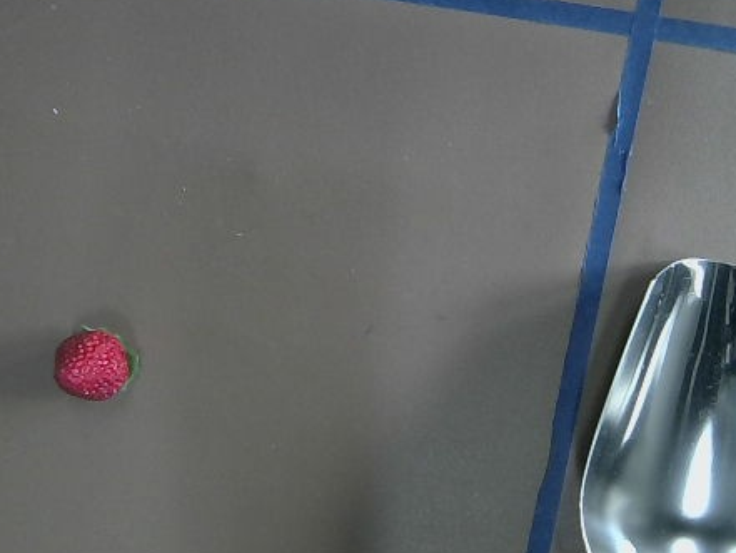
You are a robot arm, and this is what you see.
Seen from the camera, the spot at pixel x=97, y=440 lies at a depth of 14 inches.
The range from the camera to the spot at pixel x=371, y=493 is 14 inches.
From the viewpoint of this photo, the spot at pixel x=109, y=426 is 14 inches away.
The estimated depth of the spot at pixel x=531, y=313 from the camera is 13 inches.
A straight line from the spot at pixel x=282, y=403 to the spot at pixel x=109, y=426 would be 3 inches long.
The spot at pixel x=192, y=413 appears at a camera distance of 14 inches.
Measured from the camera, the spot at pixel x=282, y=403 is 14 inches away.
